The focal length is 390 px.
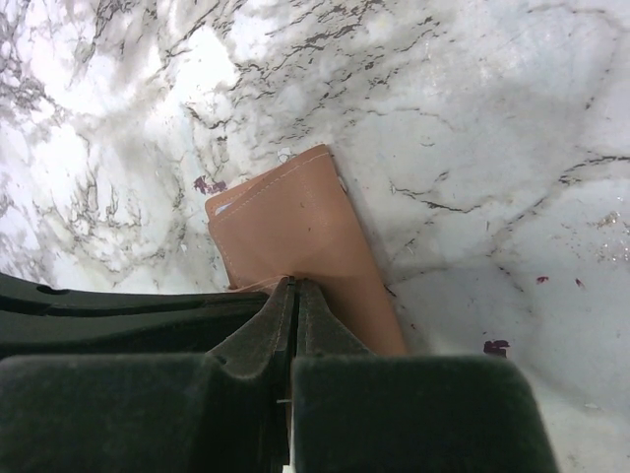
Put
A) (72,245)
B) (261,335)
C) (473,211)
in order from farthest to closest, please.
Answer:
(72,245) > (473,211) > (261,335)

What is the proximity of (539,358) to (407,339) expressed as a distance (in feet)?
0.149

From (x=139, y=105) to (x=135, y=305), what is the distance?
132mm

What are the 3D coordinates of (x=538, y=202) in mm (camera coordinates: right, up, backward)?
(61, 10, -107)

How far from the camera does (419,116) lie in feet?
0.392

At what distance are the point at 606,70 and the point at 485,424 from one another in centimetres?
9.8

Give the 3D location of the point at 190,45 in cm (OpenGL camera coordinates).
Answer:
(-5.7, 8.6, -17.1)

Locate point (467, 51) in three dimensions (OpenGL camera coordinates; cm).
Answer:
(4.1, 5.2, -10.6)

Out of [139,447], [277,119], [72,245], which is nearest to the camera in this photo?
[139,447]

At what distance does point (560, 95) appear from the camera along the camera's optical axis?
9.6cm

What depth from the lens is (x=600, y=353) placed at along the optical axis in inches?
4.27

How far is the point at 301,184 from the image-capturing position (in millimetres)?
136

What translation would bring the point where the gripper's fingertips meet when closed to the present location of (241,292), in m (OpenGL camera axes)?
(-0.027, -0.003, -0.017)

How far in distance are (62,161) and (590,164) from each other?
33.3 cm

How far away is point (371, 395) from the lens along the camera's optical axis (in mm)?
31

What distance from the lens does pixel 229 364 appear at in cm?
7.4

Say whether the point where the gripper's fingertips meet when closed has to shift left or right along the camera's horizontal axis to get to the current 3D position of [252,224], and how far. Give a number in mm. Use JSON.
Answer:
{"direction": "left", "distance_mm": 20}

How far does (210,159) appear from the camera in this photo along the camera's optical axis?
18.6 centimetres

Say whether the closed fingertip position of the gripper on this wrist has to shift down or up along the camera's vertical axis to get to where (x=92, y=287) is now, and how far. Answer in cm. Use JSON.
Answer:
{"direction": "down", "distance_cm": 2.3}

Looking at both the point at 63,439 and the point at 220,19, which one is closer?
the point at 63,439

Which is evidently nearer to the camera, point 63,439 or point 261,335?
point 63,439

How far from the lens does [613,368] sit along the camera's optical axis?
108 mm

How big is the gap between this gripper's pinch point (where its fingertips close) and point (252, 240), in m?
0.029

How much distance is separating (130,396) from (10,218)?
52.0 cm

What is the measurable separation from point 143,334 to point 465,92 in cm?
11.9

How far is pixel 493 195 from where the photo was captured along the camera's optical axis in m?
0.113

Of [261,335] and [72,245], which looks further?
[72,245]
